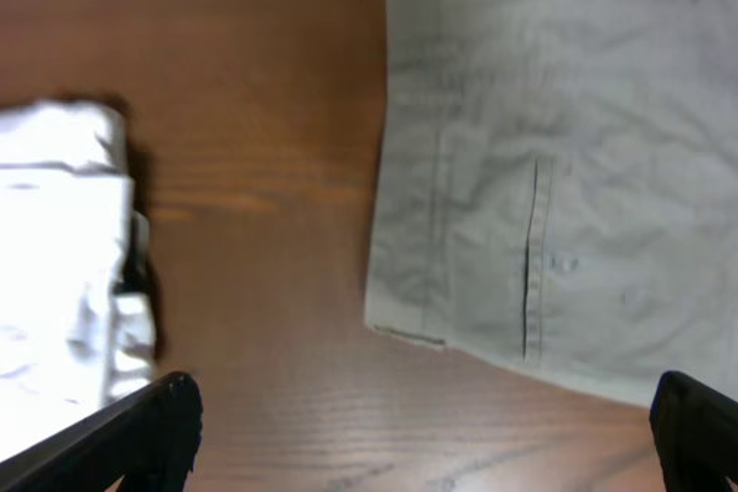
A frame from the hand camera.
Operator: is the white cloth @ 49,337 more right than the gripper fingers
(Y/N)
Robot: N.
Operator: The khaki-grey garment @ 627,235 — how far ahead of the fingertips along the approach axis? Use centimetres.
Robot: The khaki-grey garment @ 627,235: 23.1cm.
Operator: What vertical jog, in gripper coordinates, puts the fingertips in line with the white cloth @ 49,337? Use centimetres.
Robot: The up/down offset of the white cloth @ 49,337 from the tool axis, in the gripper's frame, is 10.3cm down.
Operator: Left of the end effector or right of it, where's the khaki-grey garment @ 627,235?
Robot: Going by the photo, right.
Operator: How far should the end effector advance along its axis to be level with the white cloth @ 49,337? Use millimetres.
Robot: Around 144mm forward.
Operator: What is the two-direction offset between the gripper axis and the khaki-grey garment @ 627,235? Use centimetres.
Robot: It's 15.0cm right and 8.1cm down in the gripper's frame.
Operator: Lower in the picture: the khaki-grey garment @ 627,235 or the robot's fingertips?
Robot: In the picture, the robot's fingertips appear lower than the khaki-grey garment @ 627,235.
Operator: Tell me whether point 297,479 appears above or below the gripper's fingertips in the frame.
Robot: Point 297,479 appears below the gripper's fingertips in the frame.
